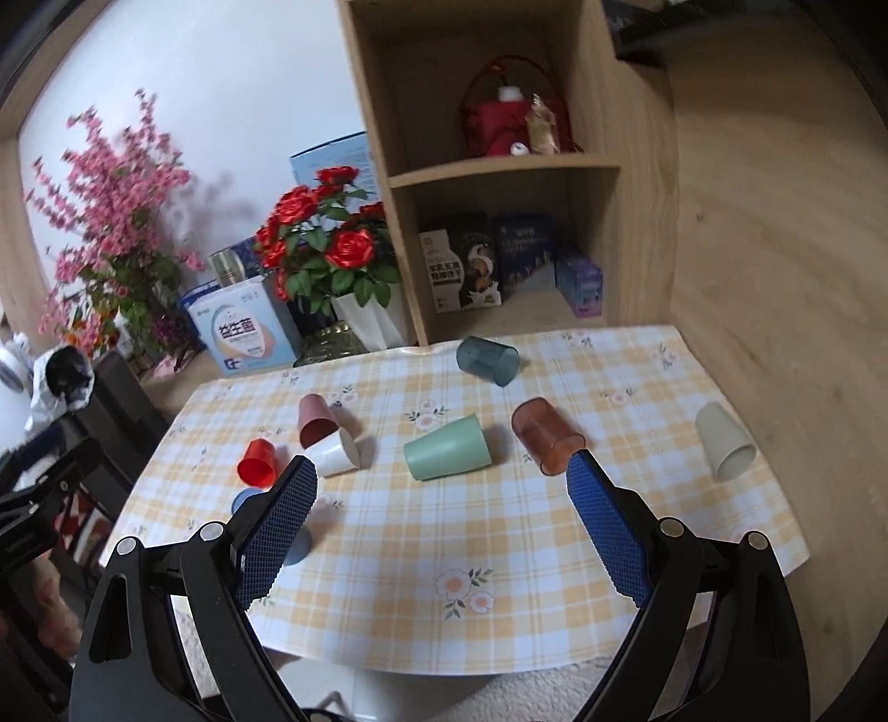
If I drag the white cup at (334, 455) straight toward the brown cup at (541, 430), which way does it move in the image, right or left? Right
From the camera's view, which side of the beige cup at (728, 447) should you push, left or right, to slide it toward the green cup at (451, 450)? Right
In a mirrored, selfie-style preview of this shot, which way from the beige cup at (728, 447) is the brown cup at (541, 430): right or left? Right
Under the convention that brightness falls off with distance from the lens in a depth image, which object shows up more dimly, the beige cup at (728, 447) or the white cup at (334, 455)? The white cup
